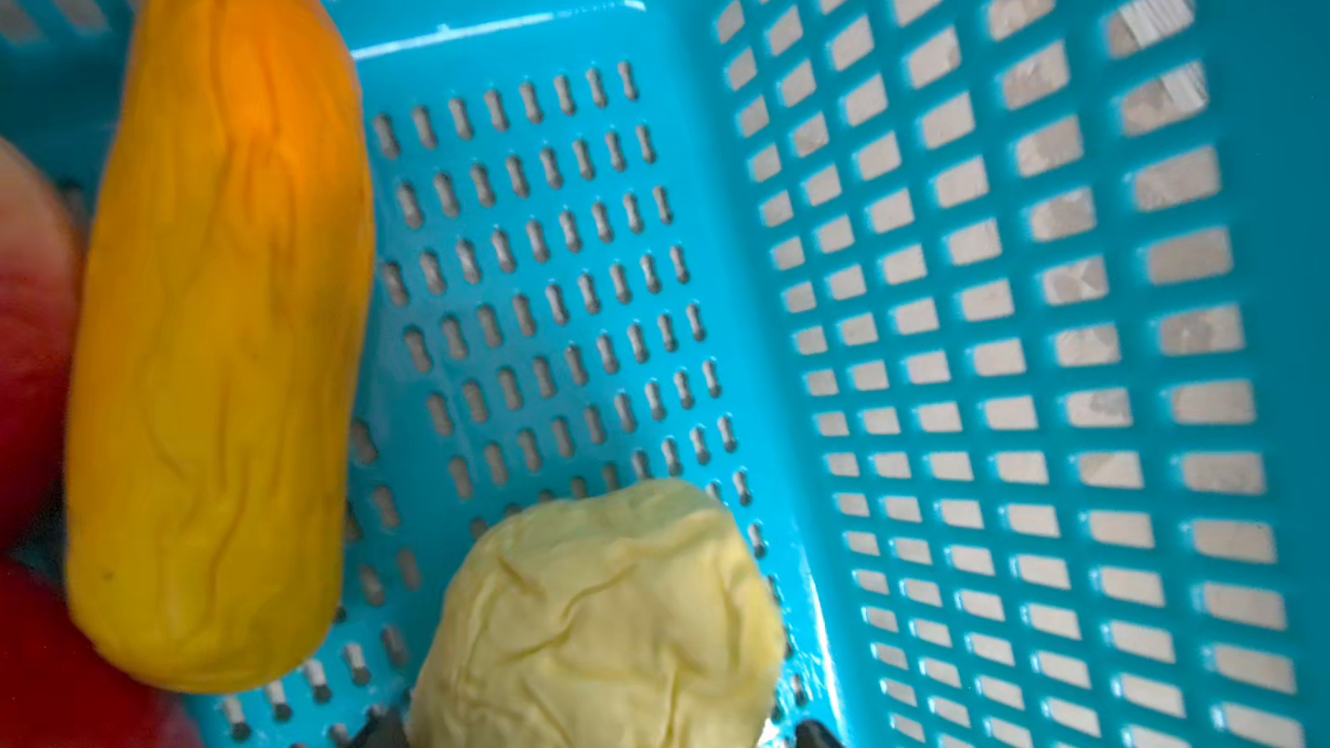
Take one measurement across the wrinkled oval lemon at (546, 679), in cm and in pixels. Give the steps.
Physical size ~ 5.6 cm
Opposite edges: (428, 654), (763, 727)
Size in pixels = sqrt((763 - 428)**2 + (727 - 654)**2) = 343 px
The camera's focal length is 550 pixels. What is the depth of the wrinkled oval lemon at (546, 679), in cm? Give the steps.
Depth = focal length * physical size / size in pixels = 550 * 5.6 / 343 = 9.0 cm
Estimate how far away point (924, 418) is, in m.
0.12
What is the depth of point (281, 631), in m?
0.10
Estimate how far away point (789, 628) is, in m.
0.16
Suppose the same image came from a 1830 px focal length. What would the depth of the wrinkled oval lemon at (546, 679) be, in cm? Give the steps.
Depth = focal length * physical size / size in pixels = 1830 * 5.6 / 343 = 29.9 cm
